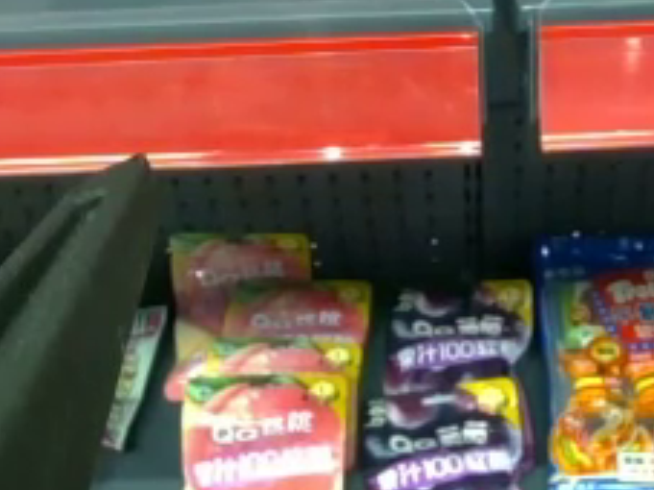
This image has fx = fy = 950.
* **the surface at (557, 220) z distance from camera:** 29.1 in
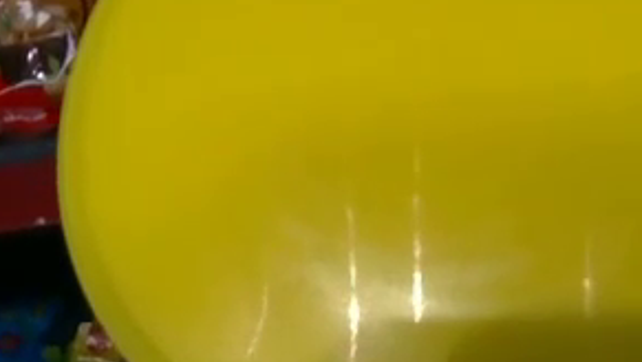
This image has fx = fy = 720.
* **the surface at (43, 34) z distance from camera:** 18.3 in
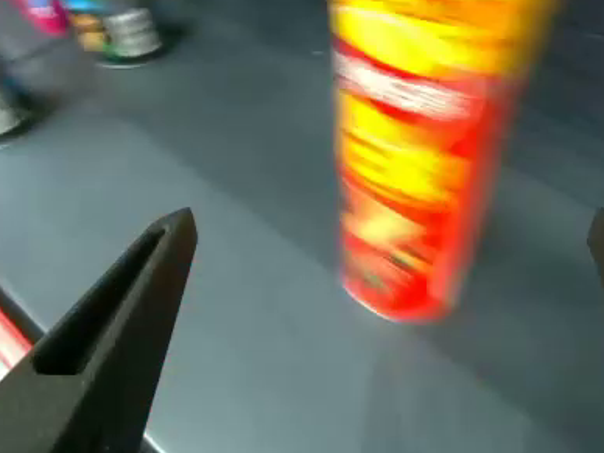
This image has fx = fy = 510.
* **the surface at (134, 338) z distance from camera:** 3.7 in
